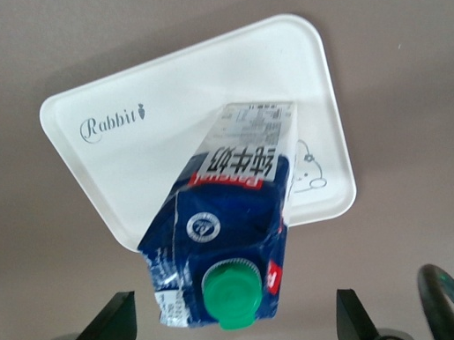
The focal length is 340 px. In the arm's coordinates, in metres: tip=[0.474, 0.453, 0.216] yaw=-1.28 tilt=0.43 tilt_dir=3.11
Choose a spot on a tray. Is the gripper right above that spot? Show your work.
Tray: pixel (186, 91)
Going straight down, the gripper lands at: (239, 279)
Gap right in the image ≈ -0.086 m
Gap up in the image ≈ 0.037 m
Image right, in the arm's axes = (cos(yaw), sin(yaw)) = (cos(-1.28), sin(-1.28)) = (0.287, -0.958)
Image up, in the arm's axes = (-sin(yaw), cos(yaw)) = (0.958, 0.287)
Move = gap right · image right + gap up · image up = -0.086 · (0.287, -0.958) + 0.037 · (0.958, 0.287) = (0.011, 0.093) m
Target = tip + move = (0.474, 0.453) + (0.011, 0.093) = (0.485, 0.546) m
Length of the move = √(0.011² + 0.093²) = 0.094 m
Lined up (within 0.02 m)? 0.094 ≥ 0.02, so no
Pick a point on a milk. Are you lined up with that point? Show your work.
Milk: pixel (230, 223)
Going straight down, the gripper lands at: (239, 279)
Gap right in the image ≈ -0.008 m
Gap up in the image ≈ 0.018 m
Image right, in the arm's axes = (cos(yaw), sin(yaw)) = (cos(-1.28), sin(-1.28)) = (0.287, -0.958)
Image up, in the arm's axes = (-sin(yaw), cos(yaw)) = (0.958, 0.287)
Move = gap right · image right + gap up · image up = -0.008 · (0.287, -0.958) + 0.018 · (0.958, 0.287) = (0.015, 0.013) m
Target = tip + move = (0.474, 0.453) + (0.015, 0.013) = (0.489, 0.466) m
Length of the move = √(0.015² + 0.013²) = 0.01985 m
Lined up (within 0.02 m)? 0.01985 < 0.02, so yes
